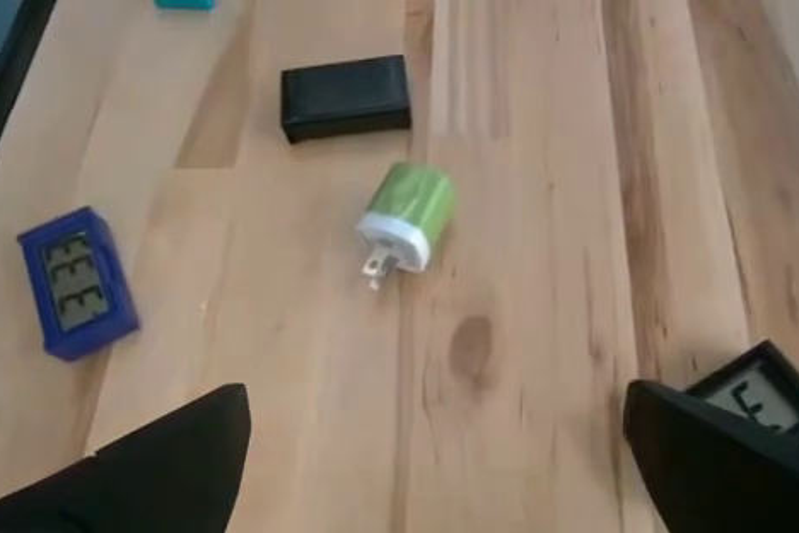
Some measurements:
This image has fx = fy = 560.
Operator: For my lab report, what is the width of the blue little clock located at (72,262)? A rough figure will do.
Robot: About 4 centimeters
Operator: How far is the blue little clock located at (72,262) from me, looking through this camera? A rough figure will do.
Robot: About 24 centimeters
